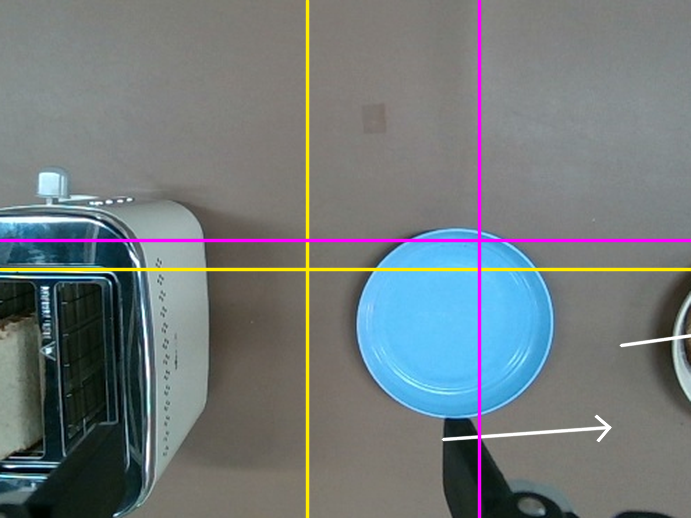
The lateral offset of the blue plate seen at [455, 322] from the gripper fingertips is 0.150 m to the right.
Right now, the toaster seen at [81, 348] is 0.337 m from the gripper tips.
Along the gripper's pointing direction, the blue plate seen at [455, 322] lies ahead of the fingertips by 0.395 m.
